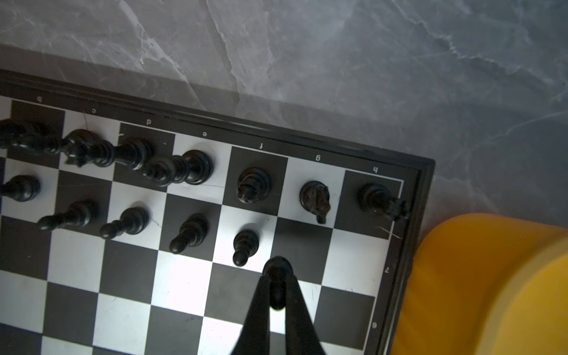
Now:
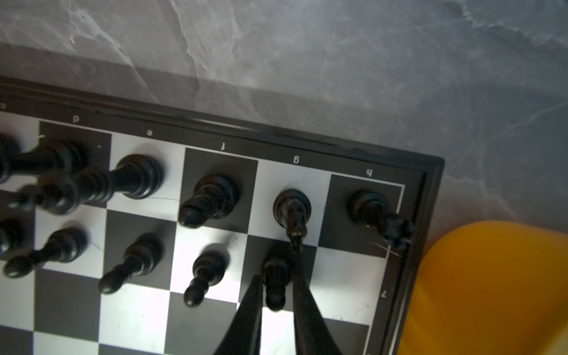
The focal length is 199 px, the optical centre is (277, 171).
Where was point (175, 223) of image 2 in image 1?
[220, 205]
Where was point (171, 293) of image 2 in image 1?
[213, 263]
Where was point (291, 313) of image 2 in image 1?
[313, 284]
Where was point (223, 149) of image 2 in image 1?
[261, 148]
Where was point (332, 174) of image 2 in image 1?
[346, 170]
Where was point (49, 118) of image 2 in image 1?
[128, 121]
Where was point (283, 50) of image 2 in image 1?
[307, 73]
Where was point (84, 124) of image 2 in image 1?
[154, 126]
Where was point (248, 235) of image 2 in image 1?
[278, 217]
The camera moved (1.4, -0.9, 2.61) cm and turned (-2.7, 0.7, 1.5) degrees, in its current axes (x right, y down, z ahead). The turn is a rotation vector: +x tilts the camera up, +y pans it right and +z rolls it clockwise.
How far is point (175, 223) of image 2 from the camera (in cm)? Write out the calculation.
Match in image 1: (220, 205)
Lens distortion: small
Corrected for the turn = (220, 205) rotated by (2.7, -0.7, -1.5) degrees = (219, 197)
Disparity in x = 219 - 175 = 44 px
Pixels from centre = 219 - 277 = -58 px
Depth = (focal length · move right - pixels from centre · move ahead) / disparity = (199 · 1.4 - (-58) · 2.61) / 44 = (278.6 - (-151.38)) / 44 = 429.98 / 44 = 9.8 cm
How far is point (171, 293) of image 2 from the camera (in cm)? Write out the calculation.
Match in image 1: (213, 263)
Lens distortion: small, but non-square pixels can throw off triangulation
Estimated depth ≈ 10.4 cm
